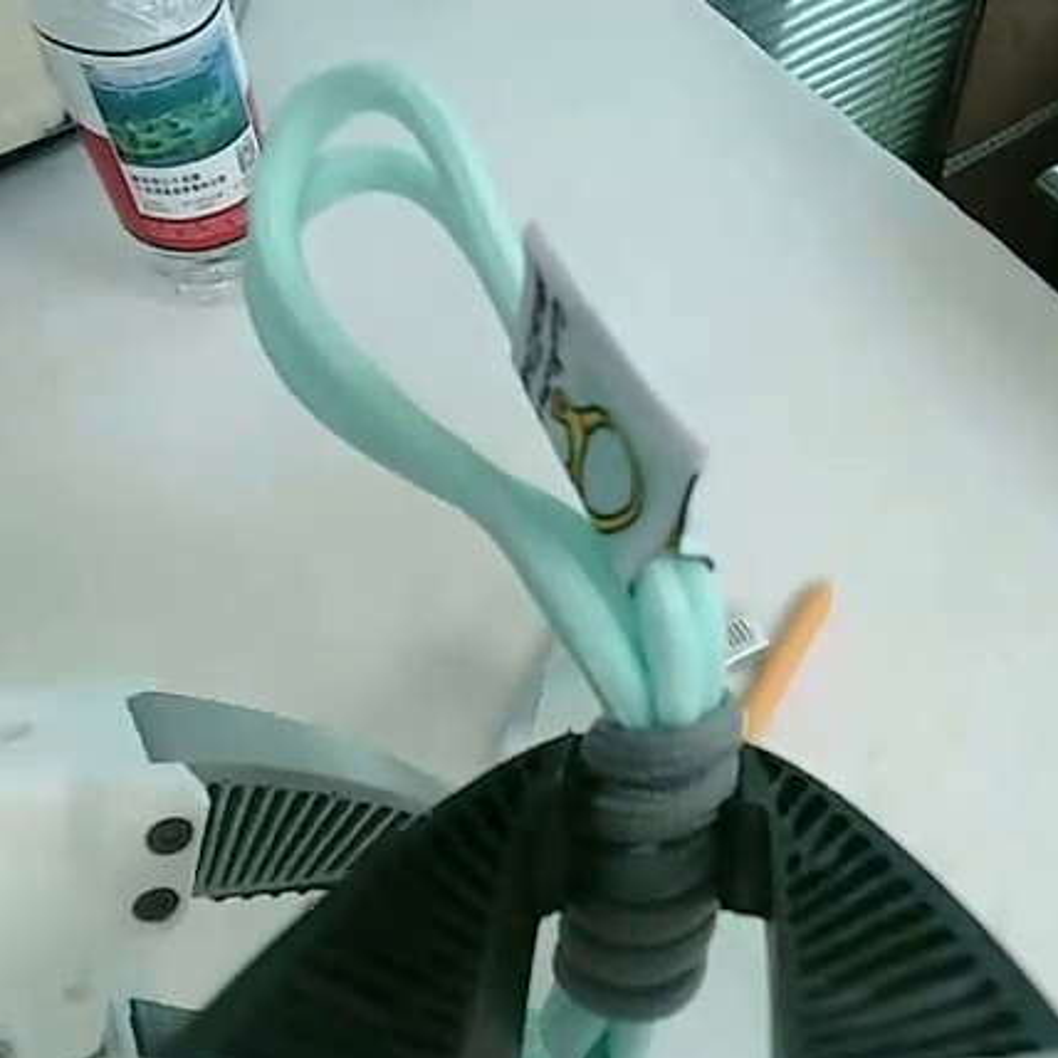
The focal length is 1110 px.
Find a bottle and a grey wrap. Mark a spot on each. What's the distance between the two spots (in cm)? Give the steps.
Bottle: at (149, 124), depth: about 37.7 cm
Grey wrap: at (646, 866), depth: about 12.7 cm
Gap across the image: about 26.0 cm
Depth gap = 37.7 - 12.7 = 25.0 cm
Distance = sqrt(gap across the image^2 + depth gap^2) = sqrt(26.0^2 + 25.0^2) = 36.1 cm
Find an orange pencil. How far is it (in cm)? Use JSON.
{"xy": [787, 651], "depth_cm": 42.4}
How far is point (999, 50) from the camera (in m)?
1.179
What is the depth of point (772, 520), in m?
0.456
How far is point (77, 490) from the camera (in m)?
0.412
